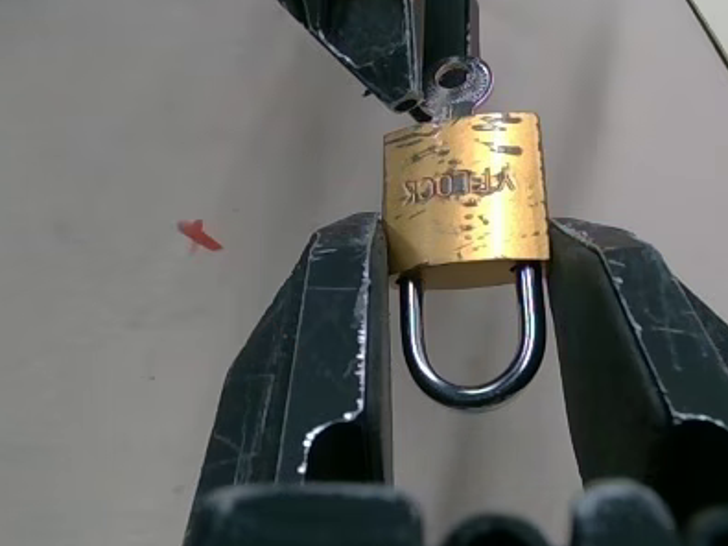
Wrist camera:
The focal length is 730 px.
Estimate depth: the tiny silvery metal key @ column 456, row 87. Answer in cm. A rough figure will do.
12 cm.
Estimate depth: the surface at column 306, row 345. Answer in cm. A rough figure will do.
7 cm.
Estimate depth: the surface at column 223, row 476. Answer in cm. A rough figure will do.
6 cm.
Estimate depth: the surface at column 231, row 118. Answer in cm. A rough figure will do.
24 cm.
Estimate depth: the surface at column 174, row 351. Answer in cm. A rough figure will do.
21 cm.
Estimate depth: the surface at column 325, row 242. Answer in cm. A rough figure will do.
9 cm.
